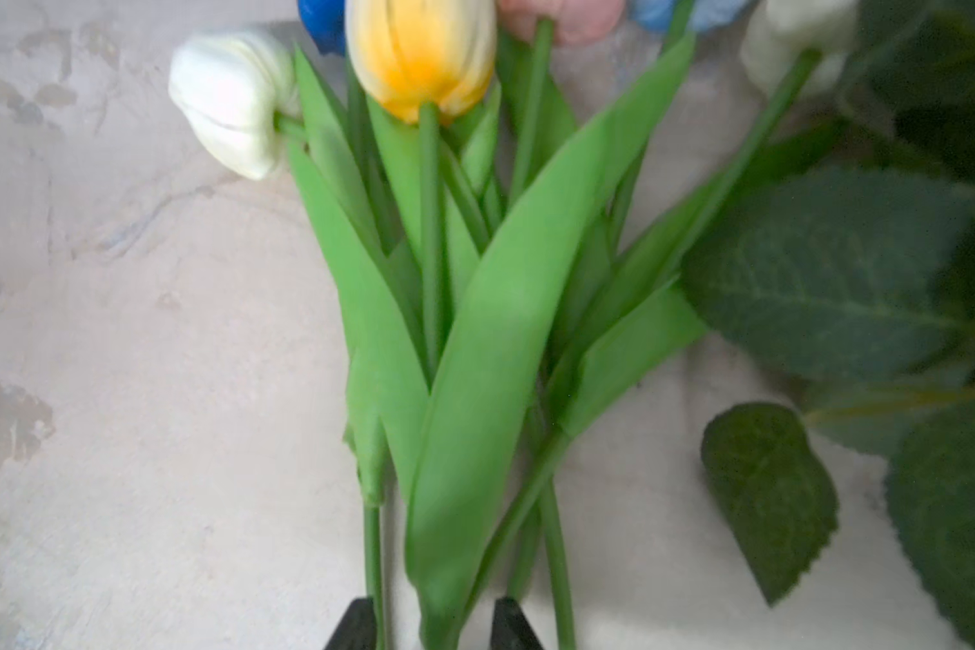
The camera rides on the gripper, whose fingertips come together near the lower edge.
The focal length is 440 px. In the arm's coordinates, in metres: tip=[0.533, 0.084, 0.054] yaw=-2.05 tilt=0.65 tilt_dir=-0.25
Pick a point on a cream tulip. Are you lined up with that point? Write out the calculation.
Cream tulip: pixel (421, 61)
Going straight down, the gripper lands at: (433, 621)
Error right in the image ≈ 0.002 m
Error up in the image ≈ 0.115 m
Image right, in the arm's axes = (cos(yaw), sin(yaw)) = (cos(-2.05), sin(-2.05)) = (-0.461, -0.887)
Image up, in the arm's axes = (-sin(yaw), cos(yaw)) = (0.887, -0.461)
Move = error right × image right + error up × image up = 0.002 × (-0.461, -0.887) + 0.115 × (0.887, -0.461) = (0.101, -0.055) m
Goal = tip + move = (0.533, 0.084) + (0.101, -0.055) = (0.634, 0.029) m
Distance to move = √(0.101² + (-0.055)²) = 0.115 m
Lined up (within 0.02 m)? 0.115 ≥ 0.02, so no
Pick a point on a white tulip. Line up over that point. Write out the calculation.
White tulip: pixel (229, 99)
Going straight down, the gripper lands at: (433, 621)
Error right in the image ≈ -0.056 m
Error up in the image ≈ 0.127 m
Image right, in the arm's axes = (cos(yaw), sin(yaw)) = (cos(-2.05), sin(-2.05)) = (-0.461, -0.887)
Image up, in the arm's axes = (-sin(yaw), cos(yaw)) = (0.887, -0.461)
Move = error right × image right + error up × image up = -0.056 × (-0.461, -0.887) + 0.127 × (0.887, -0.461) = (0.138, -0.009) m
Goal = tip + move = (0.533, 0.084) + (0.138, -0.009) = (0.671, 0.075) m
Distance to move = √(0.138² + (-0.009)²) = 0.138 m
Lined up to begin with (within 0.02 m)? 0.138 ≥ 0.02, so no
